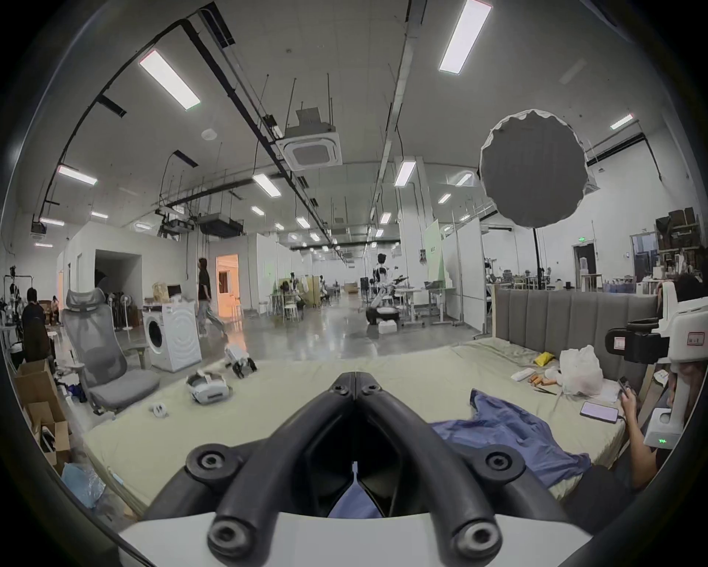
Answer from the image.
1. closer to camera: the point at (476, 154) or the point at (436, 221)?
the point at (436, 221)
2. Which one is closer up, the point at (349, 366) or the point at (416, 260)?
the point at (349, 366)
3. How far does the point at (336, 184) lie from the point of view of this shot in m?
7.60 meters
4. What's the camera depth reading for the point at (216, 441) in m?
0.44 meters
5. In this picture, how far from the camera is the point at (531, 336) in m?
0.90 meters
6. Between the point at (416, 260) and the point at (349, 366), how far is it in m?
5.59 meters
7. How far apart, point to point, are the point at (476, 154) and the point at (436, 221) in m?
4.19 meters
